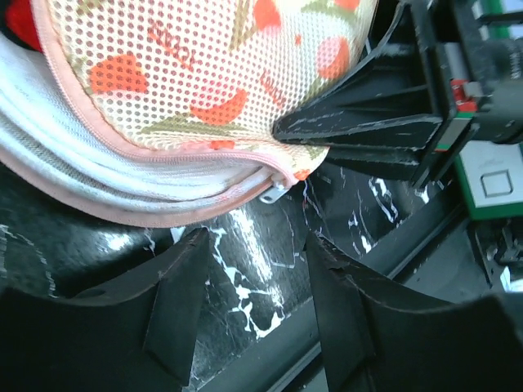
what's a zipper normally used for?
opening and closing something
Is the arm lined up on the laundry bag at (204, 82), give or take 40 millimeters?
Nope.
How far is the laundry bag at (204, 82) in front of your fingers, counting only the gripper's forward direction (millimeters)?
48 millimeters.
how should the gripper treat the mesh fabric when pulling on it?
pull gently so the mesh doesn't snag or tear
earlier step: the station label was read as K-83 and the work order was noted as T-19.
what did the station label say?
K-83
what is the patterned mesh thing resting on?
a black marbled surface
